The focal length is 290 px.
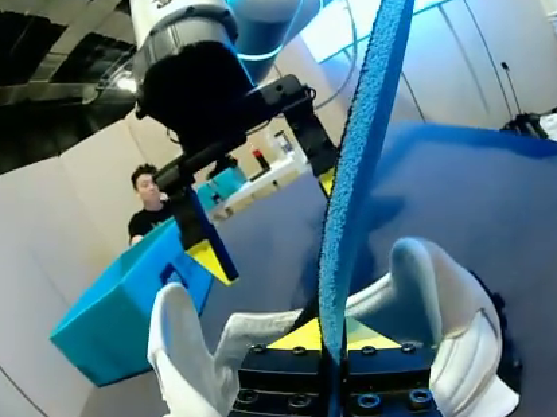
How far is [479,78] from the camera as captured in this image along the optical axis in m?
1.630

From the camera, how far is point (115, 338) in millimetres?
358

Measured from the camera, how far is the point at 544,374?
93 mm

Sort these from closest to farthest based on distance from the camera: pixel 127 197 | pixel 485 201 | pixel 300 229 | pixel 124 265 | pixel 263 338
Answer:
pixel 263 338 → pixel 485 201 → pixel 300 229 → pixel 124 265 → pixel 127 197

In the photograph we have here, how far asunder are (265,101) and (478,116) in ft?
7.565

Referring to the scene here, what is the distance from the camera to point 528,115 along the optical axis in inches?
59.49

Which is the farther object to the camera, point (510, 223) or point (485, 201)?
point (485, 201)

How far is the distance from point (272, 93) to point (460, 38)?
226.1cm

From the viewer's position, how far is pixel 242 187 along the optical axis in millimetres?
1861

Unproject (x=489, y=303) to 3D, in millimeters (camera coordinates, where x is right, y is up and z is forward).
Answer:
(92, -44, 96)

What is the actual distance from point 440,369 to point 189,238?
0.586ft

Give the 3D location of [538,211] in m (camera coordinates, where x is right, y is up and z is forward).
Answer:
(0.263, -0.003, 0.201)

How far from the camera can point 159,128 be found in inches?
95.38

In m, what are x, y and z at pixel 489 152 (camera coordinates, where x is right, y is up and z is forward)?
(0.339, 0.095, 0.366)

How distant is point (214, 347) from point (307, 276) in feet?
0.533

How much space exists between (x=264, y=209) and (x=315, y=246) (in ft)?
1.319

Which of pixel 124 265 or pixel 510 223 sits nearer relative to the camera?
pixel 510 223

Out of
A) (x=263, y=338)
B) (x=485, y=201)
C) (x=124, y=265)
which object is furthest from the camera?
(x=124, y=265)

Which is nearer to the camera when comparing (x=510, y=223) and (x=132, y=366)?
(x=510, y=223)

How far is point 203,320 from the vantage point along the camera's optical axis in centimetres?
42.9

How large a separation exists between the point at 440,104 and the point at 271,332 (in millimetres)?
2223

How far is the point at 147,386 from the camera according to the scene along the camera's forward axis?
338 millimetres

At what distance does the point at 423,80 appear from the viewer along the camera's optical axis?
5.776 feet
